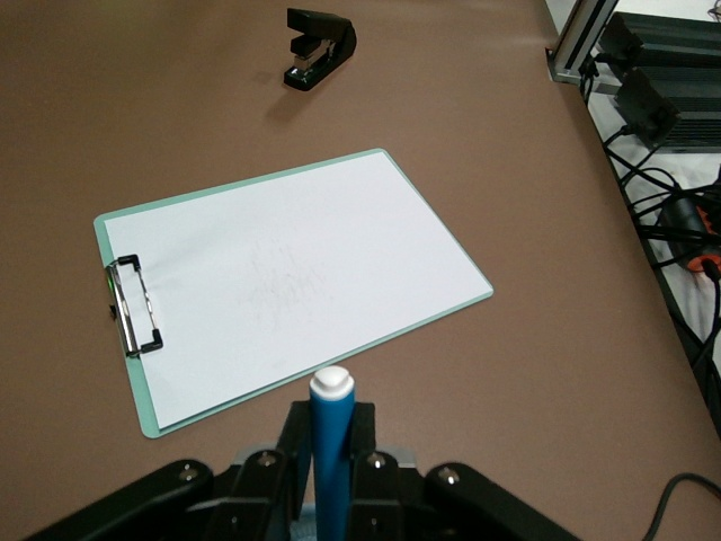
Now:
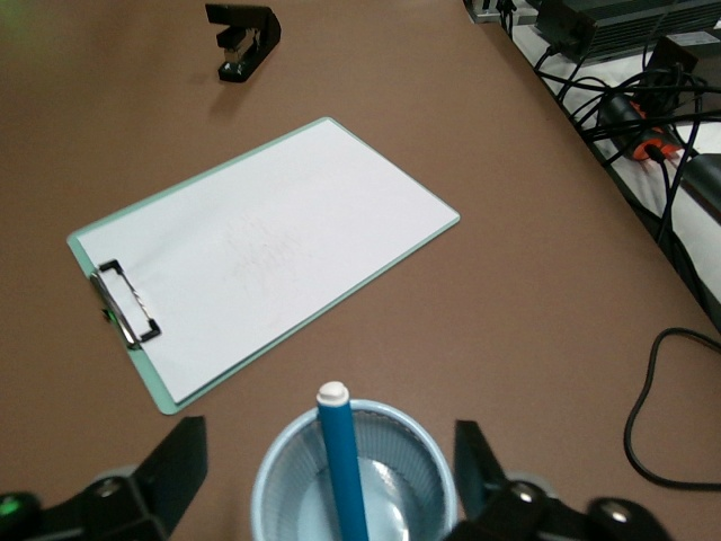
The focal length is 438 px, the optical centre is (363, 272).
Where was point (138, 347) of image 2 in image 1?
[136, 356]
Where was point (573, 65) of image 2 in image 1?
[645, 151]
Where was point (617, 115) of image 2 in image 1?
[681, 219]
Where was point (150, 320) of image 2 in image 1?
[154, 330]
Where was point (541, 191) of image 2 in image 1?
[583, 282]
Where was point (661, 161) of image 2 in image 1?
[716, 280]
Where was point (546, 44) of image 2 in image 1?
[622, 121]
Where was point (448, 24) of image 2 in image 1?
[526, 76]
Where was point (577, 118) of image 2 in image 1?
[636, 209]
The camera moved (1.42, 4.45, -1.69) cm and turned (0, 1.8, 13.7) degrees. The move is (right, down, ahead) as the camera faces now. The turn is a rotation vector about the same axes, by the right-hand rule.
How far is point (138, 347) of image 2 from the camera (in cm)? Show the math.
Match in image 1: (136, 356)
Lens distortion: small
With the camera's turn undone = (136, 356) rotated by (0, -1.8, -13.7) degrees = (145, 411)
Disparity in y = 411 - 347 = 64 px
Pixels from centre = 411 - 272 = 139 px
Depth = (focal length * move down - pixels from centre * move ahead) / disparity = (438 * 4.45 - 139 * (-1.69)) / 64 = (1949.1 - (-234.91)) / 64 = 2184.01 / 64 = 34.1 cm
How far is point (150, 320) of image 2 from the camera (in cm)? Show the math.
Match in image 1: (154, 330)
Lens distortion: small
With the camera's turn undone = (154, 330) rotated by (0, -1.8, -13.7) degrees = (157, 381)
Disparity in y = 381 - 320 = 61 px
Pixels from centre = 381 - 272 = 109 px
Depth = (focal length * move down - pixels from centre * move ahead) / disparity = (438 * 4.45 - 109 * (-1.69)) / 61 = (1949.1 - (-184.21)) / 61 = 2133.31 / 61 = 35.0 cm
